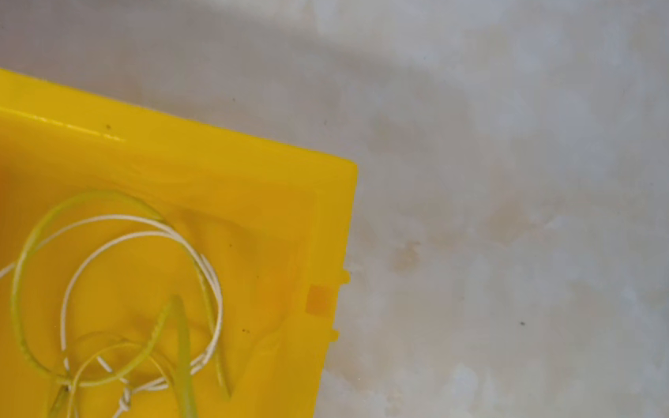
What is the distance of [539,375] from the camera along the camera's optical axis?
0.241 m

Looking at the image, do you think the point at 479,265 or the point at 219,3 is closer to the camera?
the point at 219,3

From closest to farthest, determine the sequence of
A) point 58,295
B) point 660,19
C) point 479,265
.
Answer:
point 58,295 → point 479,265 → point 660,19

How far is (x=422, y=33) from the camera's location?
24.3cm

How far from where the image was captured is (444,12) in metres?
0.248

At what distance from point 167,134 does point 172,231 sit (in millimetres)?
70

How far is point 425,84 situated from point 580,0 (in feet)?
0.281

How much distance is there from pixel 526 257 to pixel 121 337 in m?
0.173

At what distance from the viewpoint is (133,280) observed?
18.9cm

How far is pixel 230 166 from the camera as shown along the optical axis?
0.134 meters

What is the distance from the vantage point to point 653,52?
279mm

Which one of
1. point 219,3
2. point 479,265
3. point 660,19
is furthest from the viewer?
point 660,19

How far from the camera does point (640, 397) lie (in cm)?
25.5

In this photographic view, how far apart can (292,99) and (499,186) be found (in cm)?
9.6

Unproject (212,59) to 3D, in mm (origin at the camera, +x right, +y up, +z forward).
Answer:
(-50, 54, 213)

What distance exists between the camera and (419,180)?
234mm

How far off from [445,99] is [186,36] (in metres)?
0.112

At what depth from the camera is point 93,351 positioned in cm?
18.2

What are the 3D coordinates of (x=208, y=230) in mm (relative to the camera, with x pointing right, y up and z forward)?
(-50, -8, 199)

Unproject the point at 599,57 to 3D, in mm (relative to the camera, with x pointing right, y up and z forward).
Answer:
(116, 62, 269)

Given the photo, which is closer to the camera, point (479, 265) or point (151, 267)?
point (151, 267)

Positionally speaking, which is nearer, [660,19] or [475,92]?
[475,92]

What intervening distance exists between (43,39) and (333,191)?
0.134 metres
